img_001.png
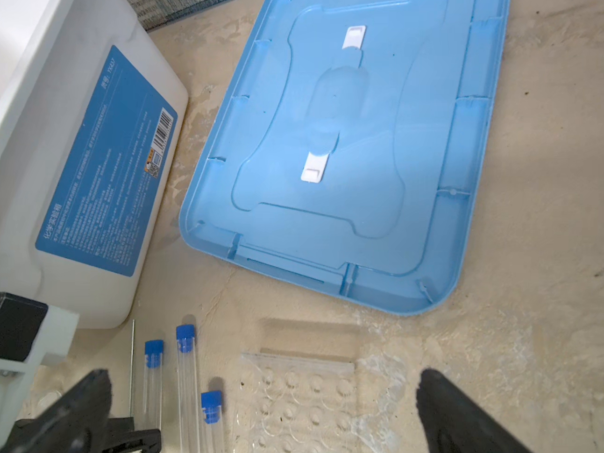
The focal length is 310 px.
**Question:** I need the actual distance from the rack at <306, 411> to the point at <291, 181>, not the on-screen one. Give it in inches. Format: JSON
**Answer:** {"value_in": 6.8}

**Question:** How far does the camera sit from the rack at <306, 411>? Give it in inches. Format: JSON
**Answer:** {"value_in": 9.1}

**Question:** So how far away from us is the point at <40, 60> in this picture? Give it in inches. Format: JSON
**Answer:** {"value_in": 7.6}

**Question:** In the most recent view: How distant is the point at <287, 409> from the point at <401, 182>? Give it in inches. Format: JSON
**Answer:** {"value_in": 7.2}

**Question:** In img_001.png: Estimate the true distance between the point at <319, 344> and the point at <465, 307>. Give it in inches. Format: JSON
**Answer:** {"value_in": 4.0}

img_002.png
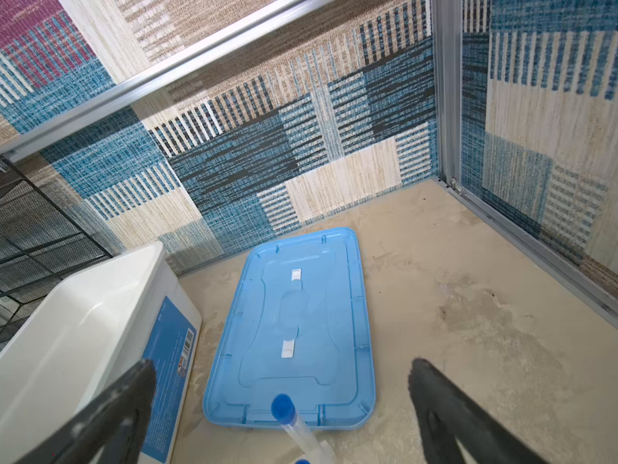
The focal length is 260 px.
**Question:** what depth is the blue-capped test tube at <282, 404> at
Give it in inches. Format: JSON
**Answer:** {"value_in": 7.6}

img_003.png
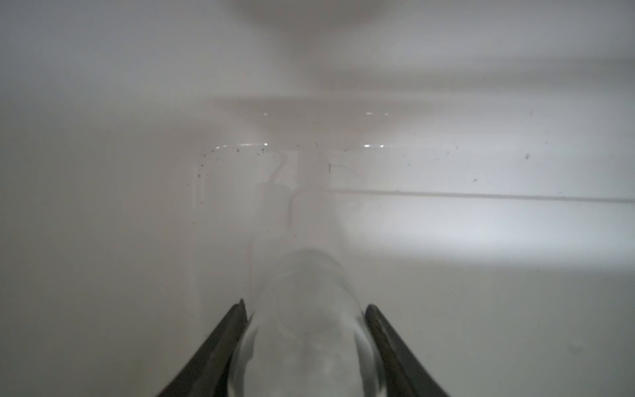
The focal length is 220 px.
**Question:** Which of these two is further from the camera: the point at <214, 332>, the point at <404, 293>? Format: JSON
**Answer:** {"value": "point at <404, 293>"}

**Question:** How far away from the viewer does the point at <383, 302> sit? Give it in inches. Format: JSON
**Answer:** {"value_in": 4.5}

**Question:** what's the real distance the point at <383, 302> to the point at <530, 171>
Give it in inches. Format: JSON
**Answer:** {"value_in": 3.4}

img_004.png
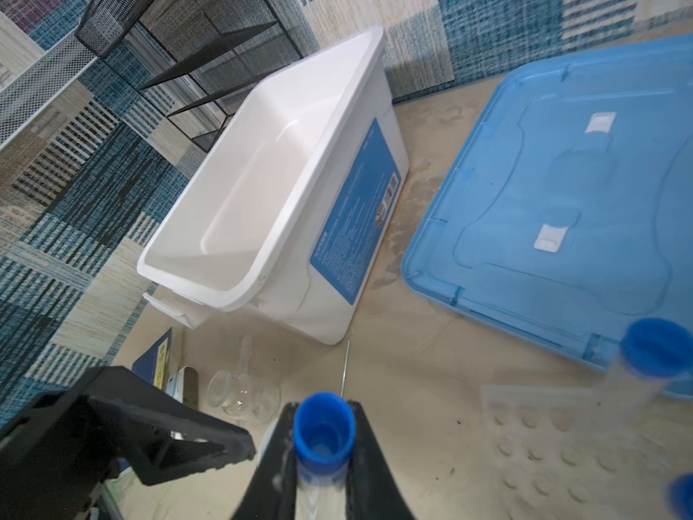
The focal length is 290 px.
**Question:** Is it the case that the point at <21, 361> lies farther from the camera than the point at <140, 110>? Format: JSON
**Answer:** {"value": false}

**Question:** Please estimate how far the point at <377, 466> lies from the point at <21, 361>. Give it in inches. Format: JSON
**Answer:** {"value_in": 32.4}

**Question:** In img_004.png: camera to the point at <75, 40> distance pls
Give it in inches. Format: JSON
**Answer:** {"value_in": 21.3}

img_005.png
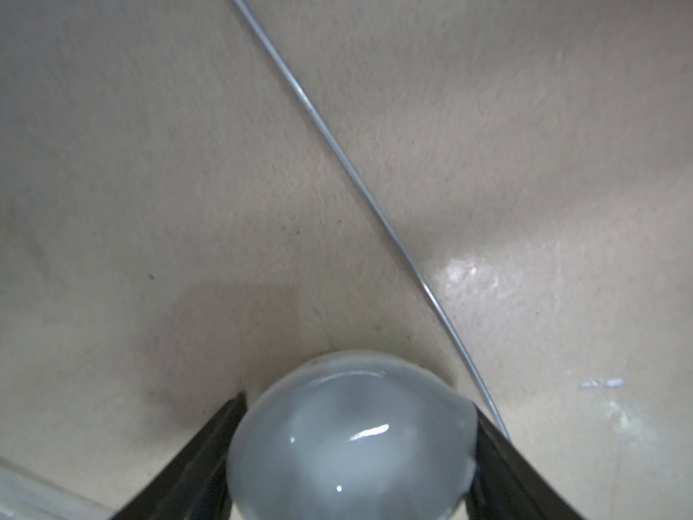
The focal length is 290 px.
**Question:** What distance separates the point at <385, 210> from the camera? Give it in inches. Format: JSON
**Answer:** {"value_in": 3.1}

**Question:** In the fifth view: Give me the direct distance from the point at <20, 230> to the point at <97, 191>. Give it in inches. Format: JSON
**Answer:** {"value_in": 1.0}

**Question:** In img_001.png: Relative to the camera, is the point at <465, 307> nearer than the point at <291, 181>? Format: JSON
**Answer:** {"value": true}

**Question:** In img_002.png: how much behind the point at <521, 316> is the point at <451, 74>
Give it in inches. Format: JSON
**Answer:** {"value_in": 6.0}

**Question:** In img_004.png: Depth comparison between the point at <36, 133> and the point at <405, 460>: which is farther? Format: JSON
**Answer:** {"value": "point at <36, 133>"}

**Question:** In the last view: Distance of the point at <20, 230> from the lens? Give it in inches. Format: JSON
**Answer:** {"value_in": 3.1}

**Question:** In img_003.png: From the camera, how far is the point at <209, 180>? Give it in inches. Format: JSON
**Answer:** {"value_in": 4.5}

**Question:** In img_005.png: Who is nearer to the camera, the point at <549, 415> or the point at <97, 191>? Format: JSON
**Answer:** {"value": "point at <97, 191>"}

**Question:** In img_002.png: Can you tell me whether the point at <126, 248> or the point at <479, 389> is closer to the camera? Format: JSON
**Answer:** {"value": "point at <479, 389>"}

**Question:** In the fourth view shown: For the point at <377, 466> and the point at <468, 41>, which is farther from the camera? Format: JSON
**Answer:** {"value": "point at <468, 41>"}

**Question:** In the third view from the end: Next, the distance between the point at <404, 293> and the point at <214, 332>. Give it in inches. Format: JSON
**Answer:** {"value_in": 3.5}

